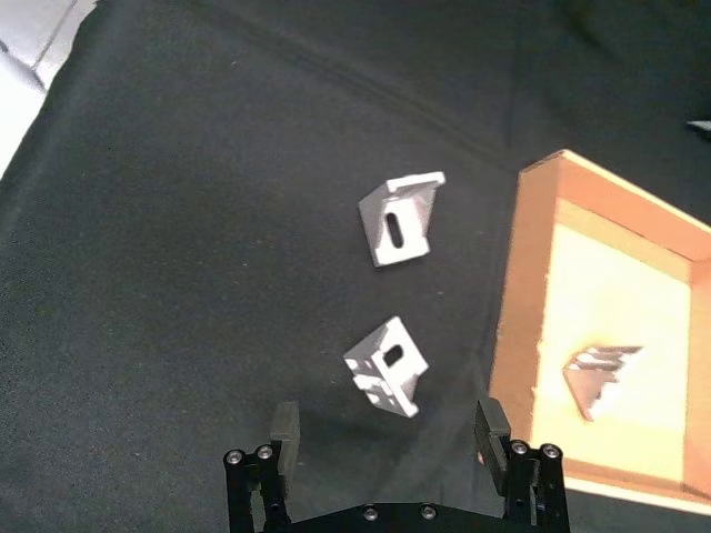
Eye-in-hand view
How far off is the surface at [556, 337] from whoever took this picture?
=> Estimated at 0.305 metres.
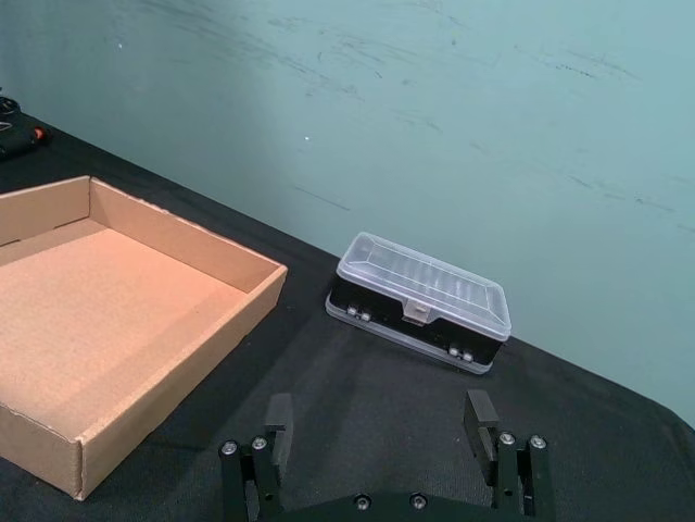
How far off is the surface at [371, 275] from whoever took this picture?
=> Estimated at 0.366 metres.
